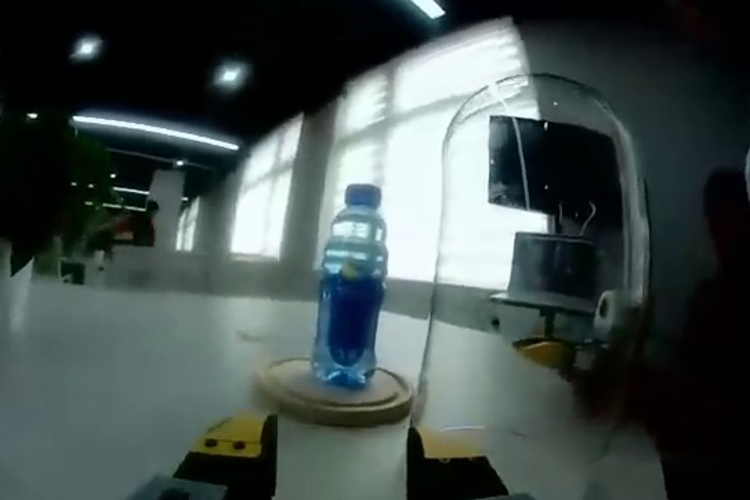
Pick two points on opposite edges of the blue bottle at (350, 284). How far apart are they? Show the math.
Physical span ~ 6.4 cm
Edges: (320, 282), (384, 288)
Span in pixels = sqrt((384 - 320)**2 + (288 - 282)**2) = 64 px
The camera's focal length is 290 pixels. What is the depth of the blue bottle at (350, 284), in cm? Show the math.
Depth = focal length * physical span / span in pixels = 290 * 6.4 / 64 = 29.0 cm
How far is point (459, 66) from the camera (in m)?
1.458
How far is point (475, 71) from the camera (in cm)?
136.6
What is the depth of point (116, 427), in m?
0.146
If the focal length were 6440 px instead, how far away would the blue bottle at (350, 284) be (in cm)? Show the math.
Depth = focal length * physical span / span in pixels = 6440 * 6.4 / 64 = 644.0 cm
